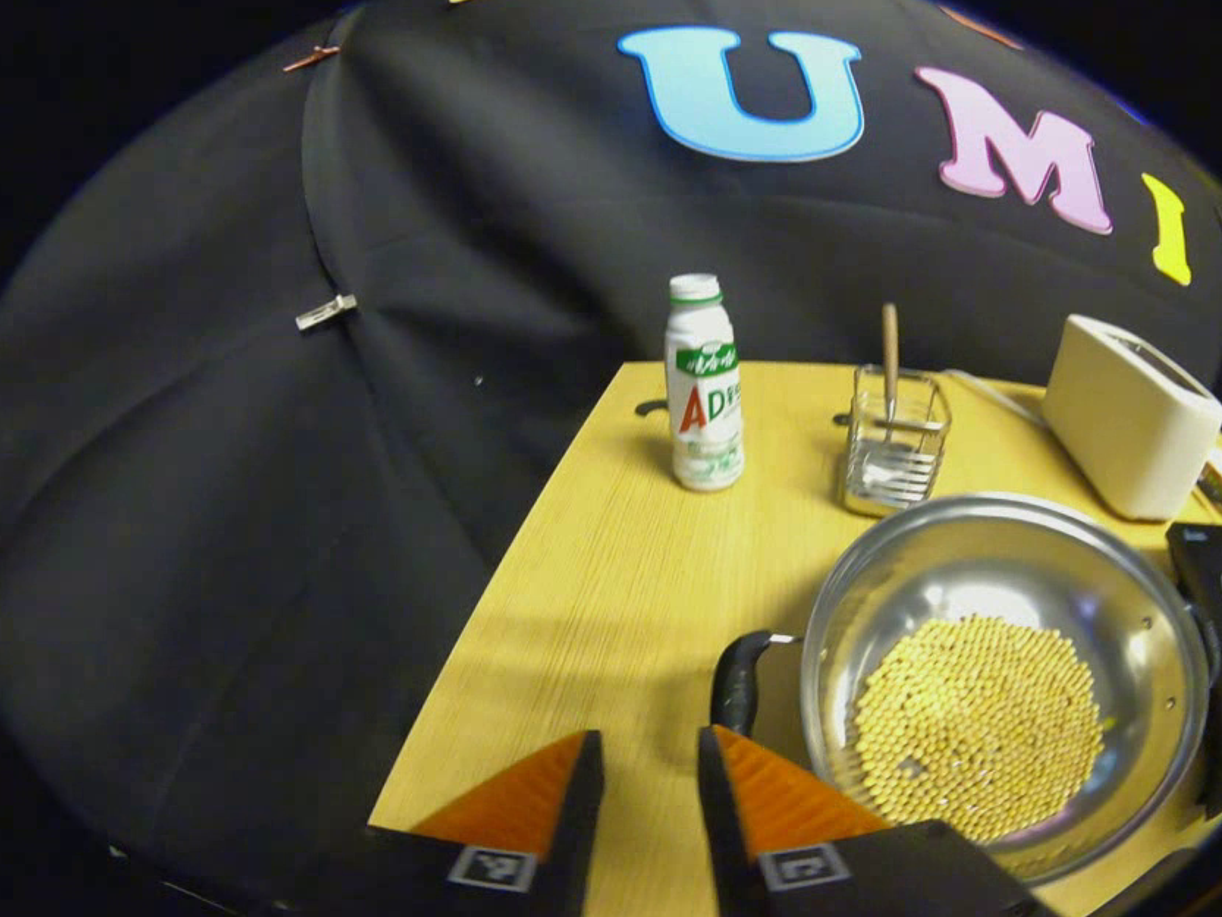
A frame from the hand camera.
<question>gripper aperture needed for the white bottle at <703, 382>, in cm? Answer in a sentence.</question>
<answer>A grasp on the white bottle at <703, 382> requires a jaw opening of about 5.4 centimeters.</answer>
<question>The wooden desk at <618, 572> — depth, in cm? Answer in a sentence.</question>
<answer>The wooden desk at <618, 572> sits 32.1 centimeters from the camera.</answer>
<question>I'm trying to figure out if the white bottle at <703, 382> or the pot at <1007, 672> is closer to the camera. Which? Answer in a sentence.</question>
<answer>The white bottle at <703, 382> and the pot at <1007, 672> differ in depth, and the closer of them is the pot.</answer>
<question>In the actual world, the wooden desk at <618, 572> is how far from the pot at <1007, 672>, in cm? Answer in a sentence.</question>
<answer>The estimated distance from the pot at <1007, 672> to the wooden desk at <618, 572> is 27.6 centimeters.</answer>
